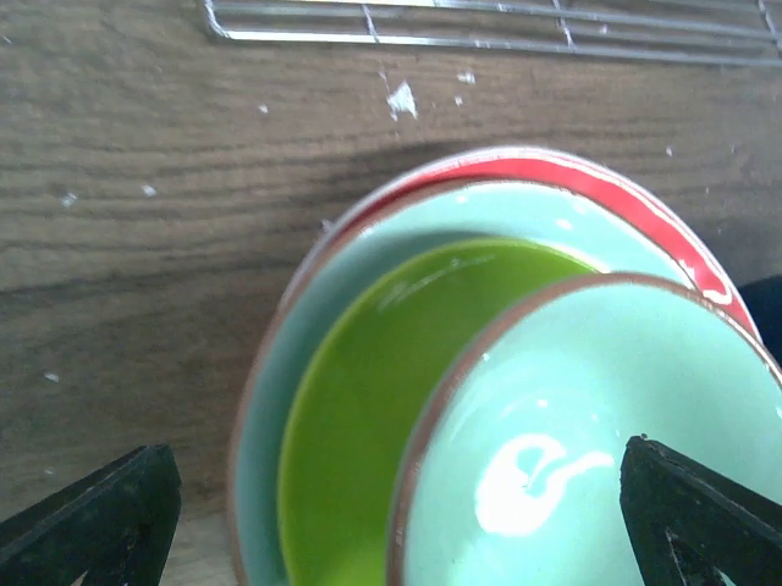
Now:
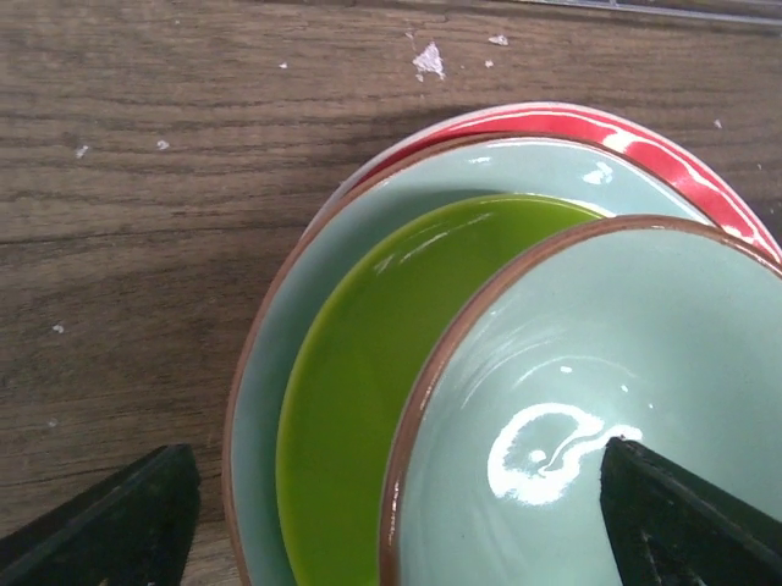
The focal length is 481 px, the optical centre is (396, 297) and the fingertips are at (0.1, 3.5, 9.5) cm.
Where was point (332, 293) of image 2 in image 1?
[326, 338]
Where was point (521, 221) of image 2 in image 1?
[500, 264]
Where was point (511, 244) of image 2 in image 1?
[493, 287]
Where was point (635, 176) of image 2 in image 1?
[600, 216]
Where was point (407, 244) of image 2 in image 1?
[394, 288]
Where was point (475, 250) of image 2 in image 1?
[458, 292]
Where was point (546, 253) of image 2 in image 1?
[537, 303]
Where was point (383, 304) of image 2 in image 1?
[374, 345]
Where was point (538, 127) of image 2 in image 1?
[509, 171]
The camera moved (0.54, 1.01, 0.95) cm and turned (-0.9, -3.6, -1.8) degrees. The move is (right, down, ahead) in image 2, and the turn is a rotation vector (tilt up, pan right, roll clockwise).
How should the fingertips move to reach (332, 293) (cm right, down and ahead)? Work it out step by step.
Match in image 1: (326, 338)
Lens distortion: small
With the camera's turn undone = (326, 338) rotated by (0.9, 3.6, 1.8) degrees = (356, 328)
Disparity in y = 328 - 293 = 35 px
Pixels from centre = 328 - 297 = 31 px
Depth = (focal length * move down - pixels from centre * move ahead) / disparity = (481 * 1.01 - 31 * 0.95) / 35 = (485.81 - 29.45) / 35 = 456.36 / 35 = 13.0 cm
Right of the camera = (x - centre x) * depth / focal length = (332 - 396) * 13.0 / 481 = -1.7 cm
Down from the camera = (y - centre y) * depth / focal length = (293 - 297) * 13.0 / 481 = -0.1 cm
From the fingertips = (right, down, depth) - fingertips = (-1.7, -0.1, 13.0) - (0.1, 3.5, 9.5) = (-1.8, -3.6, 3.5) cm
Between the fingers? no
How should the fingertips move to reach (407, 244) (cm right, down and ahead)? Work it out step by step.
Match in image 1: (394, 288)
Lens distortion: small
With the camera's turn undone = (394, 288) rotated by (0.9, 3.6, 1.8) degrees = (425, 281)
Disparity in y = 281 - 244 = 37 px
Pixels from centre = 281 - 297 = -16 px
Depth = (focal length * move down - pixels from centre * move ahead) / disparity = (481 * 1.01 - (-16) * 0.95) / 37 = (485.81 - (-15.2)) / 37 = 501.01 / 37 = 13.5 cm
Right of the camera = (x - centre x) * depth / focal length = (407 - 396) * 13.5 / 481 = 0.3 cm
Down from the camera = (y - centre y) * depth / focal length = (244 - 297) * 13.5 / 481 = -1.5 cm
From the fingertips = (right, down, depth) - fingertips = (0.3, -1.5, 13.5) - (0.1, 3.5, 9.5) = (0.2, -5.0, 4.0) cm
Between the fingers? no
